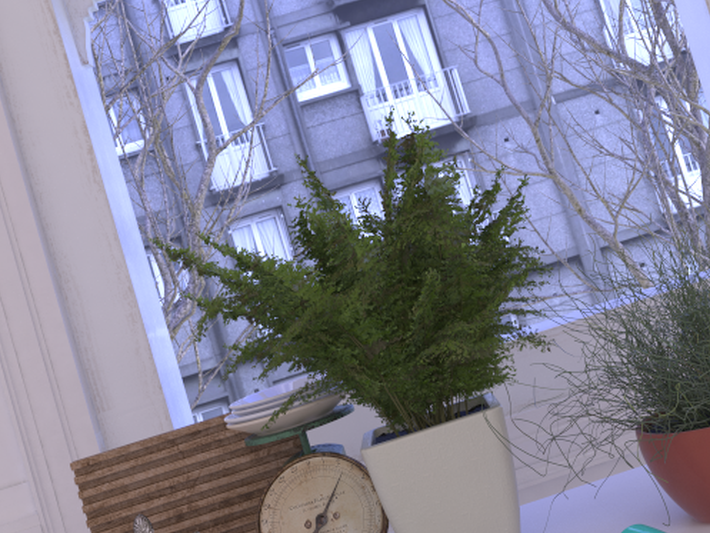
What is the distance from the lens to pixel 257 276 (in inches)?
57.5

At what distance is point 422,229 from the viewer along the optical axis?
1.35 metres

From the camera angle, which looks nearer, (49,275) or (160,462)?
(160,462)

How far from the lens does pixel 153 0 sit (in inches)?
212

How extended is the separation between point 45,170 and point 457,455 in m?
0.95

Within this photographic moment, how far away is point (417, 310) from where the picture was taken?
136cm

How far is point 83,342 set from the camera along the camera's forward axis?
2.06m

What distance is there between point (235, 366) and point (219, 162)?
395 cm

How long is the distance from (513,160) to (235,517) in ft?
12.5

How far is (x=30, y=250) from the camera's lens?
6.64 feet

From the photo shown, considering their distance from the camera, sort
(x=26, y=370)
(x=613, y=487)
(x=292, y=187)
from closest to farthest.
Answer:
(x=613, y=487) → (x=26, y=370) → (x=292, y=187)

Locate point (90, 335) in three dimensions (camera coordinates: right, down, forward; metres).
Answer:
(-0.41, 0.10, 2.06)

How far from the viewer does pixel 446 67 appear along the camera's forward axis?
534 centimetres

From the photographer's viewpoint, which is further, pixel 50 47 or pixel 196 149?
pixel 196 149

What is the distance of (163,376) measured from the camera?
2086 millimetres

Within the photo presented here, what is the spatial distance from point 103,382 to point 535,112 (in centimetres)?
357

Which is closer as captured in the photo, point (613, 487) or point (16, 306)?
point (613, 487)

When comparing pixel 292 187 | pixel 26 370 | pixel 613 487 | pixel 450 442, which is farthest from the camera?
pixel 292 187

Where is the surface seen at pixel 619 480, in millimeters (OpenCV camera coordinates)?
(348, 282, 1670)

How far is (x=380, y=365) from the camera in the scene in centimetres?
143

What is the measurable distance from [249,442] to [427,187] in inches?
16.1

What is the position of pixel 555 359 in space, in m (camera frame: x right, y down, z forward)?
(0.32, 0.15, 2.03)

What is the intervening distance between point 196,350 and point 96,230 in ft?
6.50
